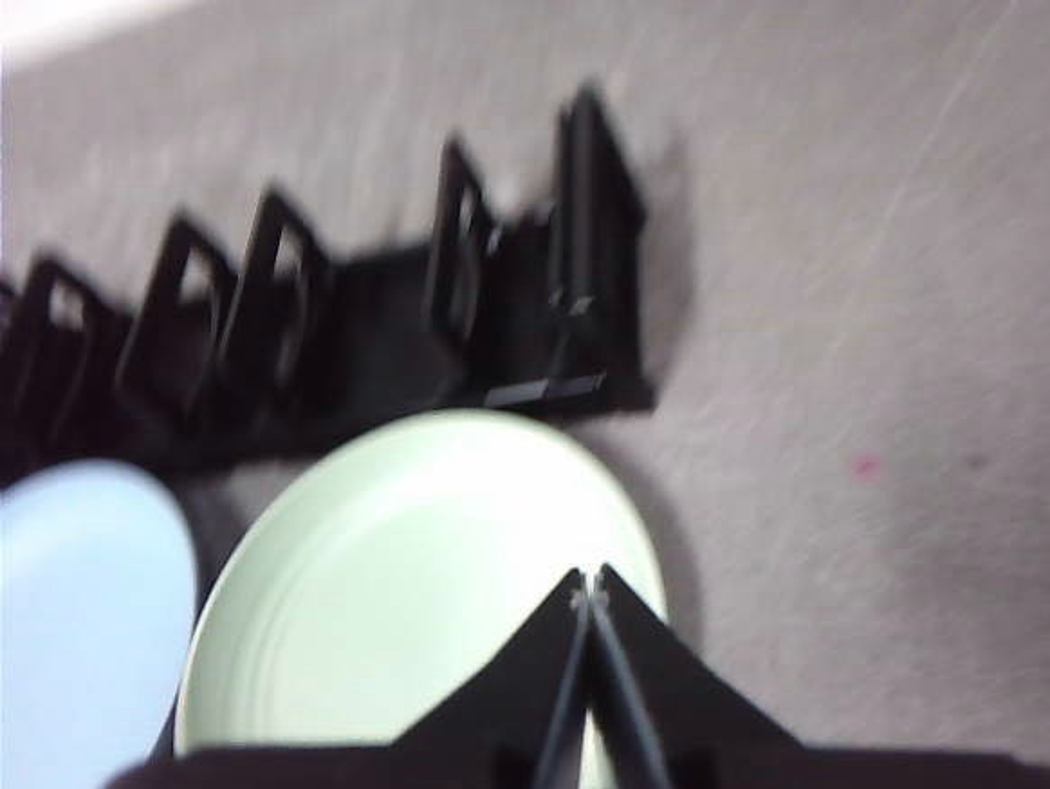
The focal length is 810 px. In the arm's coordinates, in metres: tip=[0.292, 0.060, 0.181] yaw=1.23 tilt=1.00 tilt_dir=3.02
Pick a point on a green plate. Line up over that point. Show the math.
Green plate: at (417, 578)
Spot straight below the gripper: (748, 785)
Offset right in the picture: about -0.131 m
Offset up in the picture: about 0.088 m
Picture right, in the arm's axes = (cos(yaw), sin(yaw)) = (cos(1.23), sin(1.23)) = (0.334, 0.942)
Picture up, in the arm's axes = (-sin(yaw), cos(yaw)) = (-0.942, 0.334)
Move = offset right * picture right + offset up * picture up = -0.131 * (0.334, 0.942) + 0.088 * (-0.942, 0.334) = (-0.127, -0.094) m
Target = tip + move = (0.292, 0.060) + (-0.127, -0.094) = (0.165, -0.034) m
Distance to move = sqrt((-0.127)^2 + (-0.094)^2) = 0.158 m
Lined up already (within 0.02 m)? 0.158 >= 0.02, so no
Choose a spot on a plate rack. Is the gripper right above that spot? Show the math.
Plate rack: at (576, 235)
Spot straight below the gripper: (748, 785)
Offset right in the picture: about -0.032 m
Offset up in the picture: about 0.177 m
Picture right, in the arm's axes = (cos(yaw), sin(yaw)) = (cos(1.23), sin(1.23)) = (0.334, 0.942)
Picture up, in the arm's axes = (-sin(yaw), cos(yaw)) = (-0.942, 0.334)
Move = offset right * picture right + offset up * picture up = -0.032 * (0.334, 0.942) + 0.177 * (-0.942, 0.334) = (-0.177, 0.029) m
Target = tip + move = (0.292, 0.060) + (-0.177, 0.029) = (0.115, 0.089) m
Distance to move = sqrt((-0.177)^2 + 0.029^2) = 0.179 m
Lined up (within 0.02 m)? 0.179 >= 0.02, so no
